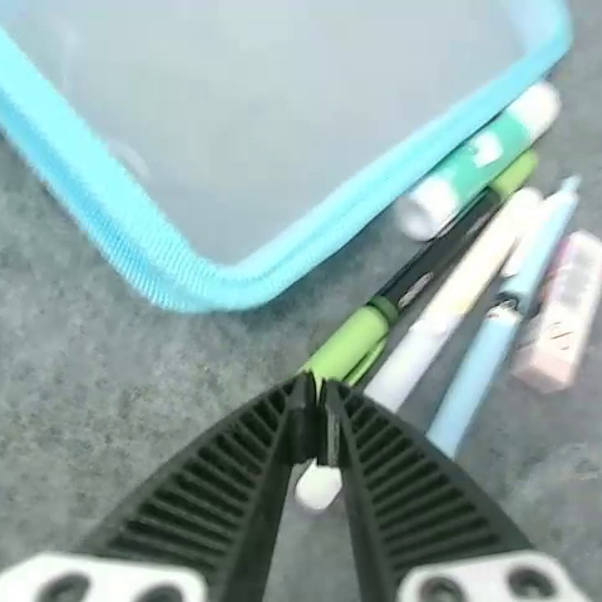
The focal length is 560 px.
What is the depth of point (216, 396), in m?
0.165
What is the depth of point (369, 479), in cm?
9.7
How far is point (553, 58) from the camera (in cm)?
25.1
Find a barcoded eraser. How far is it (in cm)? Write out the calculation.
Pixel: (547, 356)
Endpoints: (541, 302), (591, 323)
Span in the image = √((591 - 541)² + (323 - 302)²) = 54 px
True span ≈ 1.9 cm
Depth = focal length · true span / span in the image = 560 · 1.9 / 54 = 19.7 cm
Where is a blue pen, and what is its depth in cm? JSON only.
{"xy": [528, 264], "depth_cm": 21.1}
